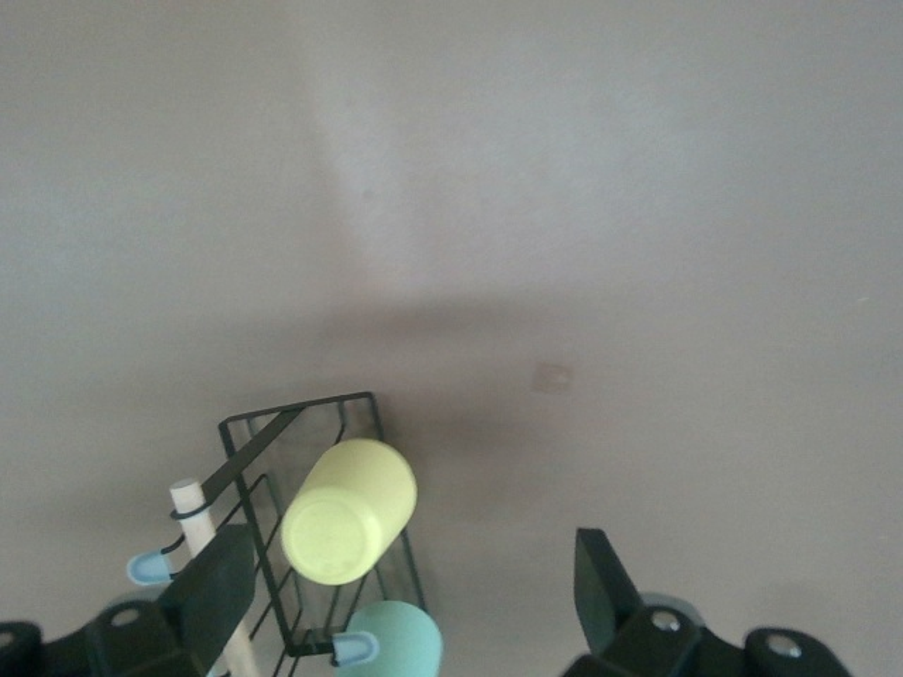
<question>Before grasping the green cup at [402, 646], what lateral and vertical alignment move is needed (cm)?</question>
<answer>Left 2.2 cm, down 16.7 cm.</answer>
<question>How much more forward travel do the fingers need to be level with the green cup at [402, 646] (cm)?</question>
<answer>Approximately 18.0 cm.</answer>
<question>Measure how far the holder at [289, 419] is from the gripper's fingertips. (Unit: cm)</question>
<answer>Approximately 27.2 cm.</answer>
<question>Is the yellow cup at [349, 511] rightward of where the gripper currently is? Answer yes or no.</question>
<answer>No.</answer>
<question>Forward distance along the tool axis, fingertips to the yellow cup at [349, 511] (cm)?</question>
<answer>Approximately 13.4 cm.</answer>
